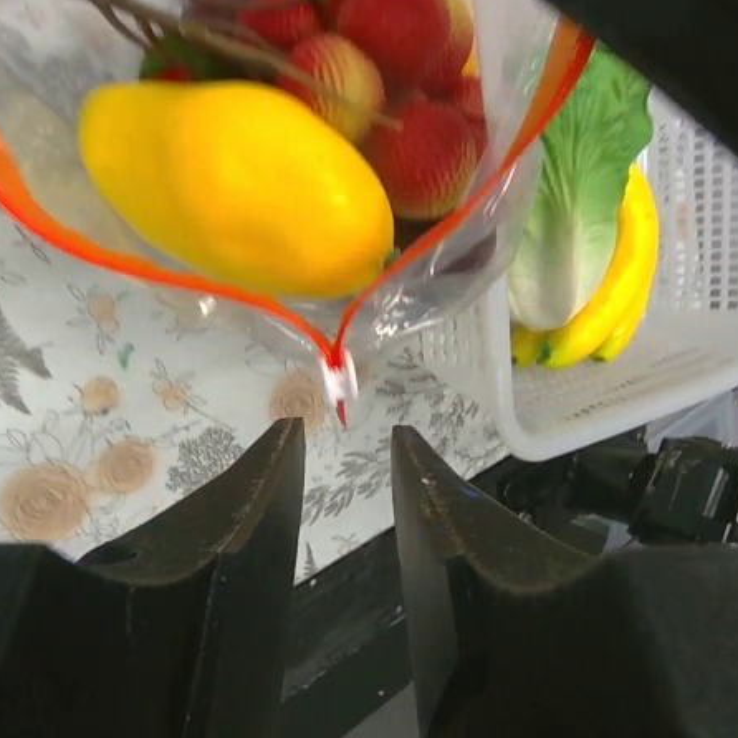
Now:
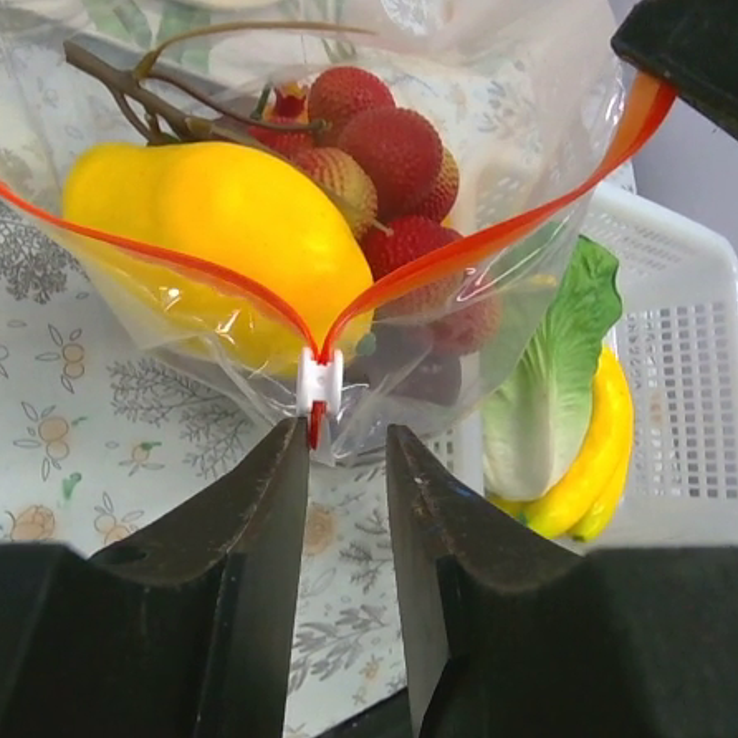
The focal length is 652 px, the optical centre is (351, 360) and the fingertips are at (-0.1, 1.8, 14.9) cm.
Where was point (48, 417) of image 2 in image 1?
[94, 296]
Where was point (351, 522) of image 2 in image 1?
[384, 361]
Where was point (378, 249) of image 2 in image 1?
[387, 145]
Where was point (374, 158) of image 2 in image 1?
[376, 37]
